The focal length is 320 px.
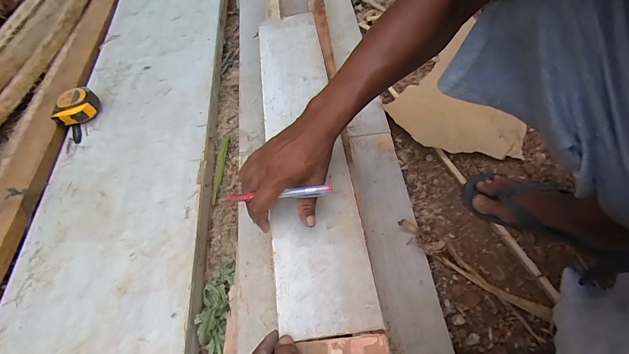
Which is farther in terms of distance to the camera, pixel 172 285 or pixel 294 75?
pixel 294 75

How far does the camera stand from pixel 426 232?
22.32 inches

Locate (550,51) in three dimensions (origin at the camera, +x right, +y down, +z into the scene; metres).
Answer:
(0.231, -0.123, 0.310)

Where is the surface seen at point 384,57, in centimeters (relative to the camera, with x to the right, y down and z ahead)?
(8.1, -13.9, 37.3)

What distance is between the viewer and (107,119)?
27.62 inches

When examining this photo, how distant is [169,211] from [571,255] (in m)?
0.690

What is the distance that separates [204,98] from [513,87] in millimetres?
582

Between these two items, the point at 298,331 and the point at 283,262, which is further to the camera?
the point at 283,262

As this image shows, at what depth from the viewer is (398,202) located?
1.822ft

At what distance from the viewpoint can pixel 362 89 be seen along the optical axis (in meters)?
0.369

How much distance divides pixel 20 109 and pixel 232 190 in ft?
1.960

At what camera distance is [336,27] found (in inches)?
31.46

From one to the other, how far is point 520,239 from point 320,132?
422mm

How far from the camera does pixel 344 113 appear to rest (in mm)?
371

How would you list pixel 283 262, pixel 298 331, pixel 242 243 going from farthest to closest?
pixel 242 243
pixel 283 262
pixel 298 331

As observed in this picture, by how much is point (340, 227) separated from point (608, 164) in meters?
0.312

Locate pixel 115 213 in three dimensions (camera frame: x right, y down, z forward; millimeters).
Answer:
(-355, 65, 580)

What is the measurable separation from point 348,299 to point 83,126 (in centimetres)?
66.2

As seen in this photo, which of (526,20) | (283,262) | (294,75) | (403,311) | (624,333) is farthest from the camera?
(294,75)

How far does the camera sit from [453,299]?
1.644ft

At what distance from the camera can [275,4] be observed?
737 millimetres

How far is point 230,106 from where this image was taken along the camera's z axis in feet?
2.483

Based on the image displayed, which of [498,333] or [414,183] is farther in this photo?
[414,183]
